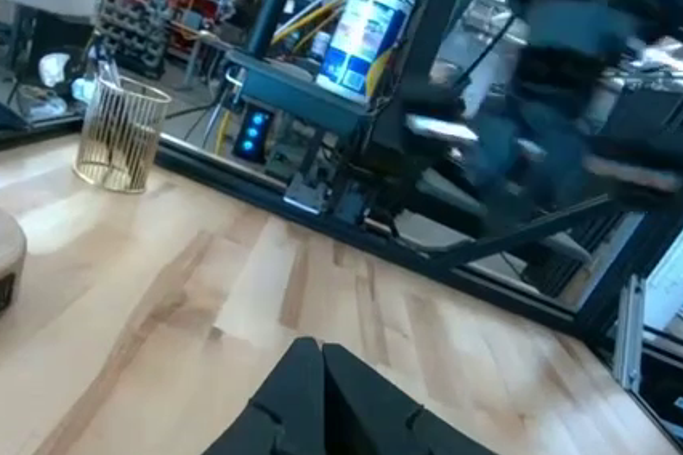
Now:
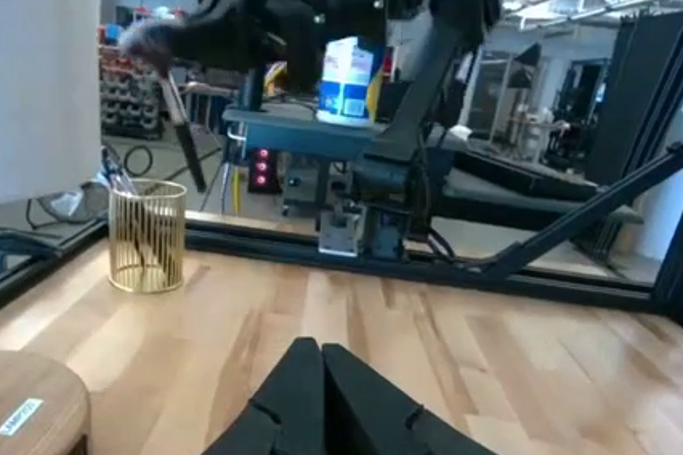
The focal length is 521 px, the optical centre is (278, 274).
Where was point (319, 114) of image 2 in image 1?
[319, 79]
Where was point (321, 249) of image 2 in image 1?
[286, 198]
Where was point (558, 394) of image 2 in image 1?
[466, 372]
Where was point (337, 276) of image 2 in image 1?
[295, 227]
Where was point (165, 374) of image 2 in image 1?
[106, 257]
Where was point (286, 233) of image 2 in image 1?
[256, 176]
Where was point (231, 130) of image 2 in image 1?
[230, 73]
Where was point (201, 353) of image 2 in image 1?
[146, 250]
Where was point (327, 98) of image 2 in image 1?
[331, 64]
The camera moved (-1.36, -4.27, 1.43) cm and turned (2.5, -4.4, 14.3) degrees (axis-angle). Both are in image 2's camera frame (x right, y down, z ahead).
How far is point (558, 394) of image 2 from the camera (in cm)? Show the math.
In image 1: (466, 372)
Lens distortion: small
Corrected for the turn = (466, 372) rotated by (-2.5, 4.4, -14.3) degrees = (536, 342)
Parallax in y = 342 - 394 = -52 px
Pixels from centre = 342 - 274 = 68 px
Depth = (focal length × move down - pixels from centre × move ahead) / parallax = (521 × (-4.27) - 68 × 1.43) / (-52) = (-2224.67 - 97.24) / (-52) = -2321.91 / (-52) = 44.7 cm
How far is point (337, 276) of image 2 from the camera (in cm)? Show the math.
In image 1: (295, 227)
Lens distortion: small
Corrected for the turn = (295, 227) rotated by (-2.5, 4.4, -14.3) degrees = (325, 242)
Parallax in y = 242 - 276 = -34 px
Pixels from centre = 242 - 274 = -32 px
Depth = (focal length × move down - pixels from centre × move ahead) / parallax = (521 × (-4.27) - (-32) × 1.43) / (-34) = (-2224.67 - (-45.76)) / (-34) = -2178.91 / (-34) = 64.1 cm
